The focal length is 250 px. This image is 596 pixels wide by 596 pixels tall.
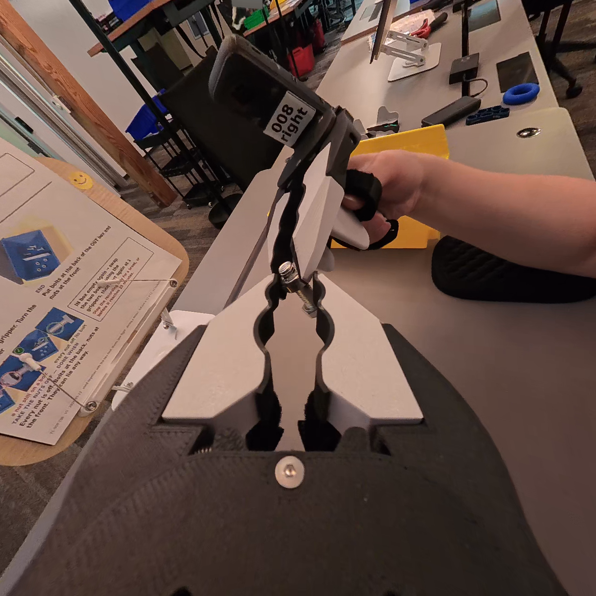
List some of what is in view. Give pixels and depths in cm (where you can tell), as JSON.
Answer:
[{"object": "blue ring", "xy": [521, 93]}, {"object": "silver bolt", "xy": [302, 296], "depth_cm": 14.5}, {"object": "grey table", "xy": [515, 379], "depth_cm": 28.6}, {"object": "wooden board", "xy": [173, 256], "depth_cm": 41.3}, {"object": "nut", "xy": [288, 273], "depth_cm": 13.9}]

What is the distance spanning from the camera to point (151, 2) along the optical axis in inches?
59.12

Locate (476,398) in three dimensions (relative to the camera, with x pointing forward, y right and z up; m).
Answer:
(0.290, 0.207, -0.116)

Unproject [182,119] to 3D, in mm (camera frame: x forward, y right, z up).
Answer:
(802, -369, 574)

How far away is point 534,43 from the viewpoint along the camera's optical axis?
71.9 cm

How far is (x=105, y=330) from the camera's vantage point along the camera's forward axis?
340 millimetres

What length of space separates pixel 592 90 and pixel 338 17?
16.708ft

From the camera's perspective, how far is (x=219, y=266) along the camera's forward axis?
24.48 inches

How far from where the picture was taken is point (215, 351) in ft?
0.274

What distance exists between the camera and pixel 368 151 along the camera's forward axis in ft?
1.726

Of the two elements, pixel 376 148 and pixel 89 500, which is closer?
pixel 89 500

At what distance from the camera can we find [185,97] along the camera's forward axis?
2.691 feet

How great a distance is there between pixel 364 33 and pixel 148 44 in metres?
2.515

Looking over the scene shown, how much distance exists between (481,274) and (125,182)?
515.7cm

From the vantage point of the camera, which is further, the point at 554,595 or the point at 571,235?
the point at 571,235

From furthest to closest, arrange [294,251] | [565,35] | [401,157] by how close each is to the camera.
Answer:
[565,35] > [401,157] > [294,251]

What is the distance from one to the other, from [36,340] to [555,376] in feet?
1.950

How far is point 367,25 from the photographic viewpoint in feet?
4.634
